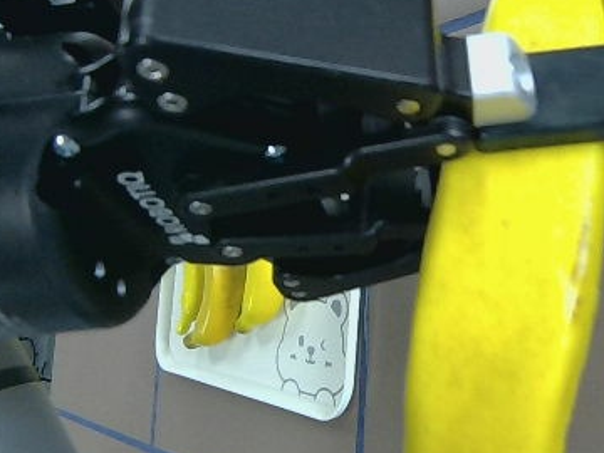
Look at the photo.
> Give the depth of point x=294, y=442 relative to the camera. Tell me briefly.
Roughly 0.711 meters from the viewpoint.
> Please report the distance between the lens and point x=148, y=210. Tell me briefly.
I'd estimate 0.188 meters.
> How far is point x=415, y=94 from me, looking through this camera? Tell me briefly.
It's roughly 0.153 meters from the lens.
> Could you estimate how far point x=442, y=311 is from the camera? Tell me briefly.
I'd say 0.175 meters.
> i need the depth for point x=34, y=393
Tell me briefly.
Estimated at 0.265 meters.
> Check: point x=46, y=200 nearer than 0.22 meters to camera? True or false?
True.
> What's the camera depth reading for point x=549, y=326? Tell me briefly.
0.160 meters from the camera.
